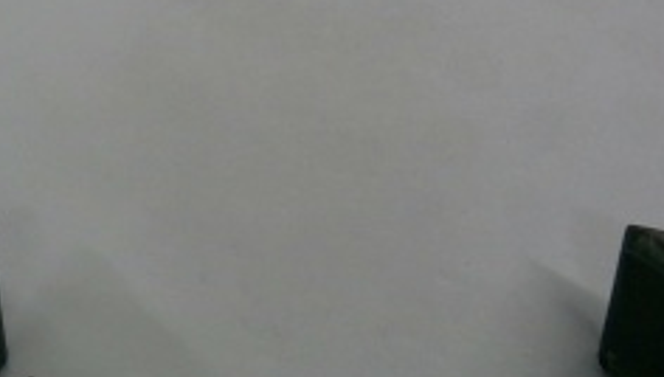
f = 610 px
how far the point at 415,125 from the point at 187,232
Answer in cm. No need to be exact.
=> about 5 cm
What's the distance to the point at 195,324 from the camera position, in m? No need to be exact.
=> about 0.09 m
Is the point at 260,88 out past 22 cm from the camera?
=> no
